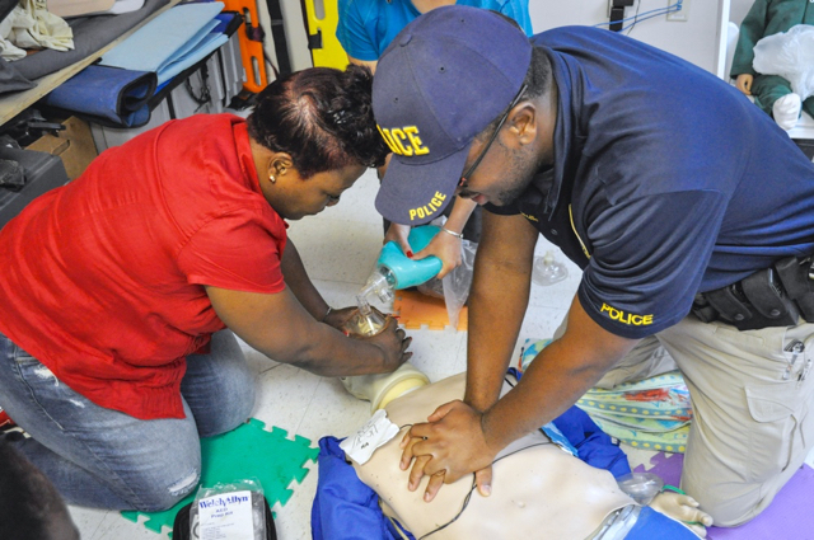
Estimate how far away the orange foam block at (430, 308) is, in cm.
242.2
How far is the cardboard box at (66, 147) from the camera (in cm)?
284.6
